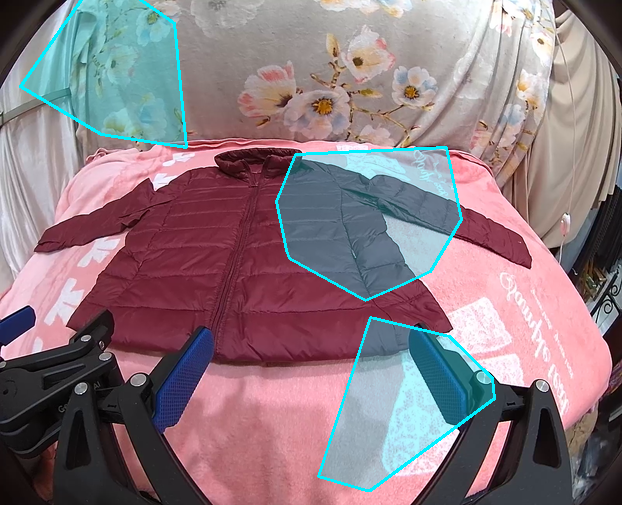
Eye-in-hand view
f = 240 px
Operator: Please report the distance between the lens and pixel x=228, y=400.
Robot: 8.2 in
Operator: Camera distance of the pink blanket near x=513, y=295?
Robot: 12.6 in
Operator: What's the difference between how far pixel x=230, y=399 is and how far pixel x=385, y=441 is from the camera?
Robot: 1.2 in
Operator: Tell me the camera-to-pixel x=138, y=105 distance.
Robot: 20.8 in
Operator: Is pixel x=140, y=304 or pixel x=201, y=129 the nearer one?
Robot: pixel x=140, y=304
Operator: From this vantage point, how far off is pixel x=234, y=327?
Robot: 9.4 in
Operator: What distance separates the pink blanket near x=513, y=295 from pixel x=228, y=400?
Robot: 18.5 in
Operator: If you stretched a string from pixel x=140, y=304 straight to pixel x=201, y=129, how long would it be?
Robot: 26.2 in
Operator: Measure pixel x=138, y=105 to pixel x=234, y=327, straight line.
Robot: 33.1 in
